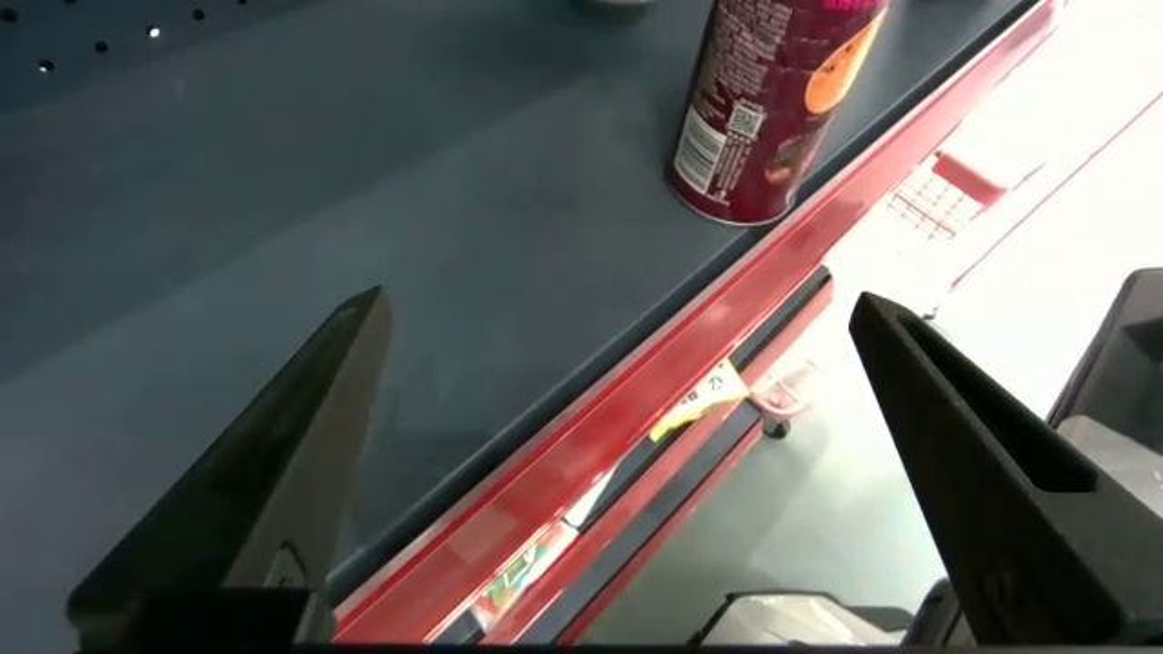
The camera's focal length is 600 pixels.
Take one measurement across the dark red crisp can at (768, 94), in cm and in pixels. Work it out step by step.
True span ≈ 6.0 cm
Endpoints: (698, 61), (828, 122)
Span in pixels = √((828 − 698)² + (122 − 61)²) = 144 px
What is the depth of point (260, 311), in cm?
23.8
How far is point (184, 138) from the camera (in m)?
0.288
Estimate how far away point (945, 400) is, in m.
0.099
